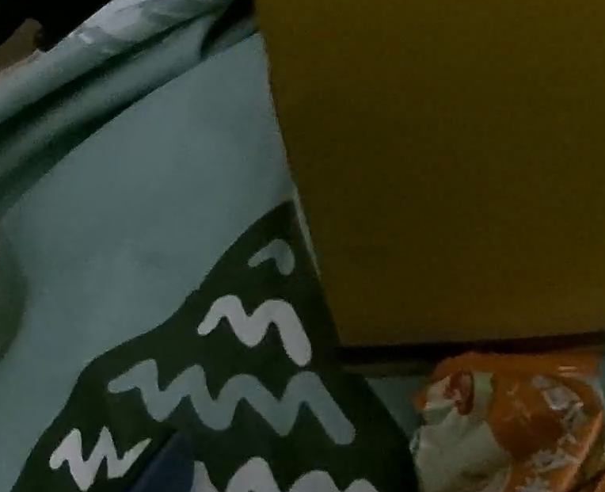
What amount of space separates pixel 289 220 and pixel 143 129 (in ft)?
0.273

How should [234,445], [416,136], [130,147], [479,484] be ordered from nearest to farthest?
[416,136] → [479,484] → [234,445] → [130,147]

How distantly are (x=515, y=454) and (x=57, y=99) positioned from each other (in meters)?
0.216

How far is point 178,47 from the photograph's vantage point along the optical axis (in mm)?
208

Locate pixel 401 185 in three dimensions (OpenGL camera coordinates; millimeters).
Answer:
(13, 8, -65)

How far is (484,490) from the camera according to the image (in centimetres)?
7.8

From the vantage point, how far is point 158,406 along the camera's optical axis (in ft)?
0.405

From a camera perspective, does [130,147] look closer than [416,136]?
No

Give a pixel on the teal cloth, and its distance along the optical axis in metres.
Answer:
[199, 169], 0.173 metres

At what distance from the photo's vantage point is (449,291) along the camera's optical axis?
8.6cm

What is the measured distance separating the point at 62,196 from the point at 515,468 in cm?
18.4

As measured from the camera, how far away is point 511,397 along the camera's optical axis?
0.090m

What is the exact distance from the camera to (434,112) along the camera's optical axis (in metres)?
0.054

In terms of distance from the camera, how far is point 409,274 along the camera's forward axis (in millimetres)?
82

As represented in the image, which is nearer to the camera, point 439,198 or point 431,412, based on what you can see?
point 439,198

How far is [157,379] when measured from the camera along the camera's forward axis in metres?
0.129

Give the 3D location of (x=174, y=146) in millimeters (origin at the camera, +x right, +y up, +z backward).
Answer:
(-50, 39, -182)

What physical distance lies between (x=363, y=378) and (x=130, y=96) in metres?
0.162

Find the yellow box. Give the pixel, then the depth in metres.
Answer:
[586, 105], 0.050 metres

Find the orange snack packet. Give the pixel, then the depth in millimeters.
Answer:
(506, 461), 81 millimeters
